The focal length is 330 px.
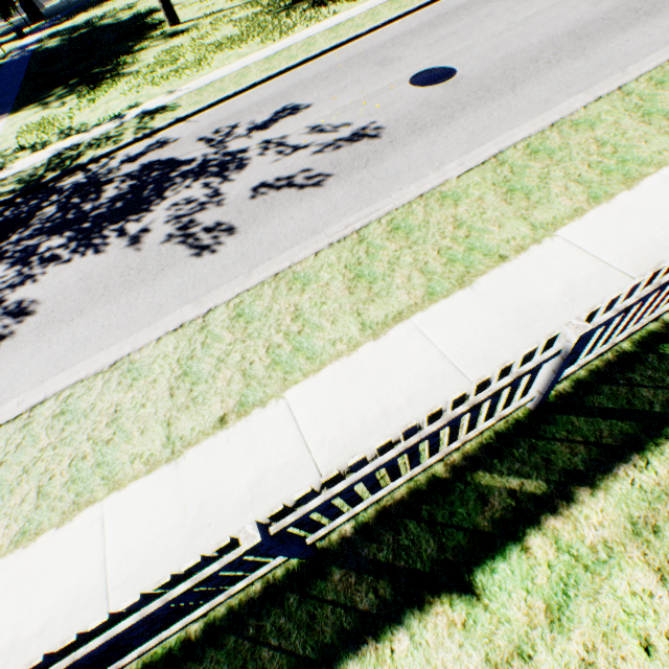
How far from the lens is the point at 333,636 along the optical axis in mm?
2633

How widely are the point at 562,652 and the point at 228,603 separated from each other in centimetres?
258

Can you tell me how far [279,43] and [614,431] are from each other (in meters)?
16.4

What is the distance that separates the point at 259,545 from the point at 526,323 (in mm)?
3368

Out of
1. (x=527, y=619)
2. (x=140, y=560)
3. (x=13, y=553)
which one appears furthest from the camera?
(x=13, y=553)

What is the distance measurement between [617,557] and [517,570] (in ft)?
2.37

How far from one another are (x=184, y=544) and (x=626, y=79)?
9.74 metres

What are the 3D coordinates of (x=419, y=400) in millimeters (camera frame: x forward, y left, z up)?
(3469, -883, -688)

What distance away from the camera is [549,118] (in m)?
6.05

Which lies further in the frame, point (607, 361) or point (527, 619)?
point (607, 361)

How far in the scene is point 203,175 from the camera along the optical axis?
798 centimetres

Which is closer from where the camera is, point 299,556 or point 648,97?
point 299,556

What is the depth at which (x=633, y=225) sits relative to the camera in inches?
162

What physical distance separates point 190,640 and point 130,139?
1266 cm

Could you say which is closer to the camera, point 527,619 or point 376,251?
point 527,619

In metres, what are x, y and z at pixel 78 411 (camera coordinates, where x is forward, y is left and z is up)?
(4.46, 3.41, -1.02)

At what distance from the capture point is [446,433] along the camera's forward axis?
2693 millimetres

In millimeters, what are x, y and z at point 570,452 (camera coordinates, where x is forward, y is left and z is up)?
(2980, -2100, -1048)

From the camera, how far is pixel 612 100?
5715 millimetres

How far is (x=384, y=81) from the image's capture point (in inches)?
344

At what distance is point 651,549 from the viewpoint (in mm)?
2500

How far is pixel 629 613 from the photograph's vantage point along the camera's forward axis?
7.68 feet

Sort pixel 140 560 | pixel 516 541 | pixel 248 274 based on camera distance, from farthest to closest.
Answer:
1. pixel 248 274
2. pixel 140 560
3. pixel 516 541
